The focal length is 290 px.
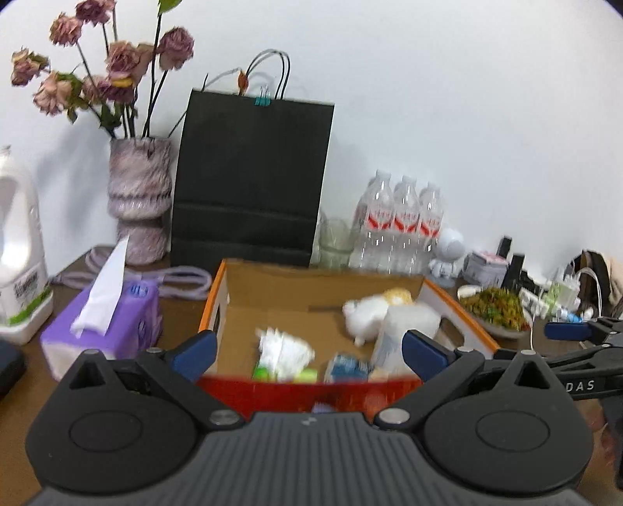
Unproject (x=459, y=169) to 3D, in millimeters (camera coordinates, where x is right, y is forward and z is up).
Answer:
(361, 618, 223)

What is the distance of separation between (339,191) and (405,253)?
0.676 ft

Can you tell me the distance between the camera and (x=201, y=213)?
1.539ft

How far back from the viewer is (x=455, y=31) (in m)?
0.479

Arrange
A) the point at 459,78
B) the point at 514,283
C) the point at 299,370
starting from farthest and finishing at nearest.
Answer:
the point at 514,283
the point at 459,78
the point at 299,370

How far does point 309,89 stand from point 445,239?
0.445m

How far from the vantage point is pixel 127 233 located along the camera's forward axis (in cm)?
46.9

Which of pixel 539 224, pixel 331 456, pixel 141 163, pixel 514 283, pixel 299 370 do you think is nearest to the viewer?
pixel 331 456

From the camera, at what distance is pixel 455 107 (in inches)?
21.94

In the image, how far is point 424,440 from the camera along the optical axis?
5.0 cm

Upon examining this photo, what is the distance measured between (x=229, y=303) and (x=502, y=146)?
29.52 inches

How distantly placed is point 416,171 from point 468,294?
295 mm

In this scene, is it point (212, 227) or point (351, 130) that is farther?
point (351, 130)

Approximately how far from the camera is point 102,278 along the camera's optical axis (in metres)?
0.241

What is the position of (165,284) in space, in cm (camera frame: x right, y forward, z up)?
(-24.5, 44.7, -3.9)

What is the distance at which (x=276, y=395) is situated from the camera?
0.707 ft

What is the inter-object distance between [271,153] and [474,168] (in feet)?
1.651

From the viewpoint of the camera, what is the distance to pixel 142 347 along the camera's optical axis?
0.263 metres

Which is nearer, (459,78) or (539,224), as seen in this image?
(459,78)

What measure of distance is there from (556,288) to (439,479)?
31.28 inches

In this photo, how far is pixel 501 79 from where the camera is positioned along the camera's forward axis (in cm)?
53.3

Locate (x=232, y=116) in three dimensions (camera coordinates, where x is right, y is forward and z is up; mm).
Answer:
(-131, 432, 242)

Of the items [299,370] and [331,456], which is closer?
[331,456]
